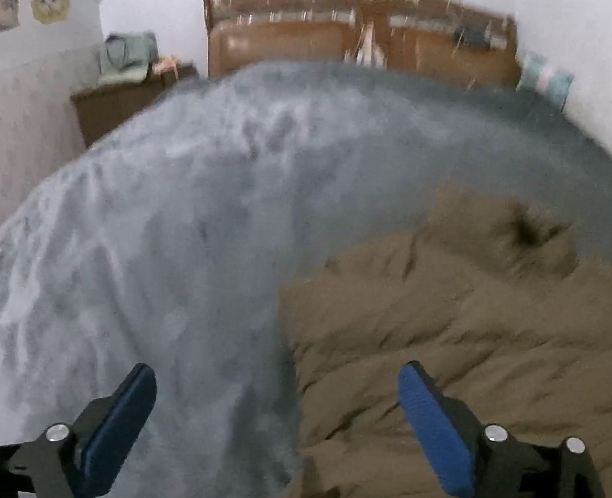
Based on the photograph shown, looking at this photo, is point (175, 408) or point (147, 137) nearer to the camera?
point (175, 408)

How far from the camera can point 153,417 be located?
194 mm

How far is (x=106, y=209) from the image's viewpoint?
409 millimetres

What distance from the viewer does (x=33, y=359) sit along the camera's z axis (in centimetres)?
21.0

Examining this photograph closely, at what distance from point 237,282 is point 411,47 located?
1.699 metres

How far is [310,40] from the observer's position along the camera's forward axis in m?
1.432

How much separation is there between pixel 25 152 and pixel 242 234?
4.753 ft

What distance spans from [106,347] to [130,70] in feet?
5.566

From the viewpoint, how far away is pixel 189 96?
42.35 inches

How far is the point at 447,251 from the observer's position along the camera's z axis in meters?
0.311

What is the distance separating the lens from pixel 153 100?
4.368 feet

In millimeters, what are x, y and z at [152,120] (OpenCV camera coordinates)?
(-442, -390, 828)

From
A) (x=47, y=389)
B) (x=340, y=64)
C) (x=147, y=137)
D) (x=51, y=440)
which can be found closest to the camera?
(x=51, y=440)

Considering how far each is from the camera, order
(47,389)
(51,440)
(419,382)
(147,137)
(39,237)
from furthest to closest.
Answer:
(147,137), (39,237), (47,389), (419,382), (51,440)

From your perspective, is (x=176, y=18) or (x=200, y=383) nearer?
(x=200, y=383)

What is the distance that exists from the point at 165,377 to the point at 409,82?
1.434 m

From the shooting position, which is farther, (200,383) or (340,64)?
(340,64)

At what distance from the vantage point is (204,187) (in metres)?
0.460

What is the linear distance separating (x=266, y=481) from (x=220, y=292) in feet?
0.596

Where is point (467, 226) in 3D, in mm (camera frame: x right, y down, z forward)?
(175, -28, 319)

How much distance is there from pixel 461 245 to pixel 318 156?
0.350 metres

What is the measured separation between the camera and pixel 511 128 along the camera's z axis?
94.8 centimetres

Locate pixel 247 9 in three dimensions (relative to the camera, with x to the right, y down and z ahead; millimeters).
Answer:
(-278, -1340, 1409)
